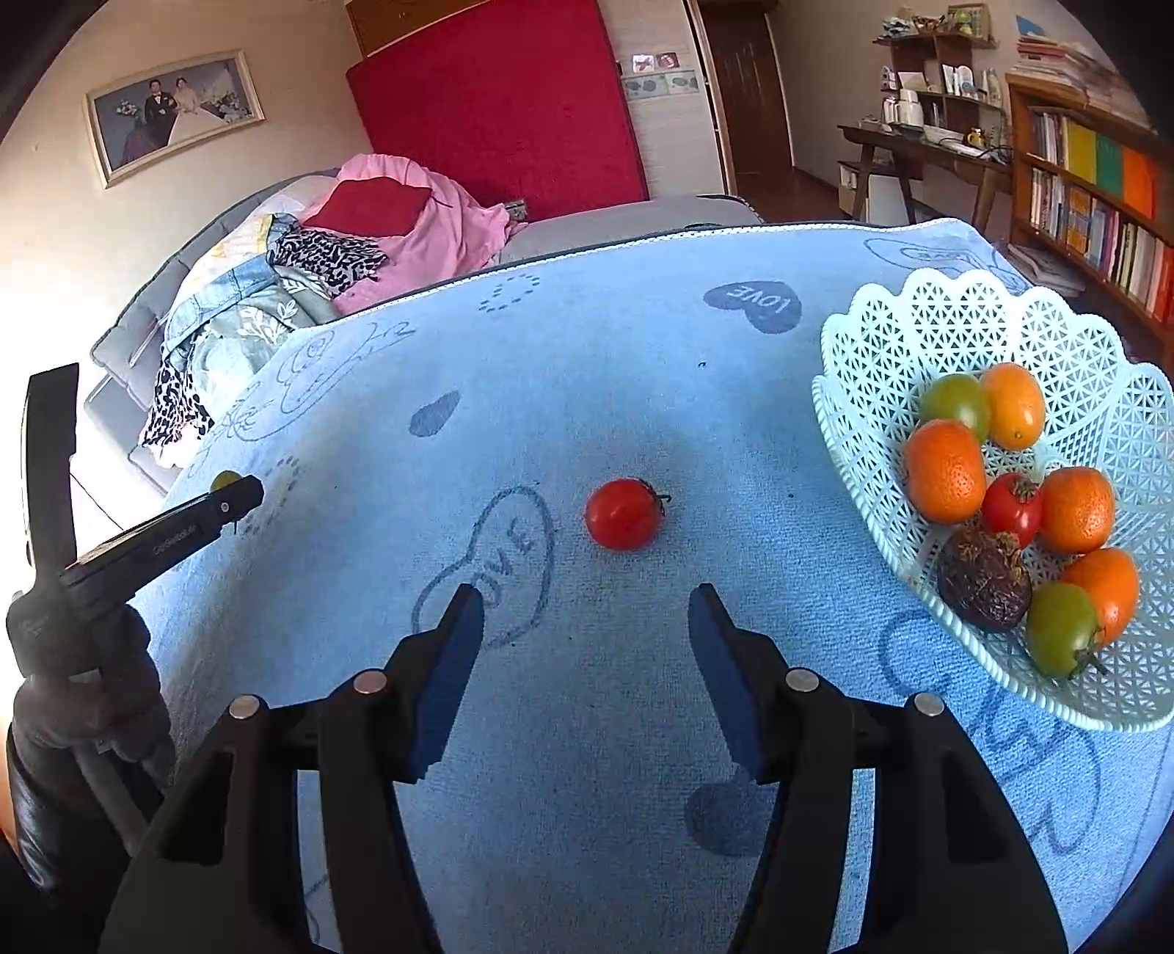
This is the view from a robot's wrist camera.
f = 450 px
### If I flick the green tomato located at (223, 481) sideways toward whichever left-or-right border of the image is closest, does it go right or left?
left

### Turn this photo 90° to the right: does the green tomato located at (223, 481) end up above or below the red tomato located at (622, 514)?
above

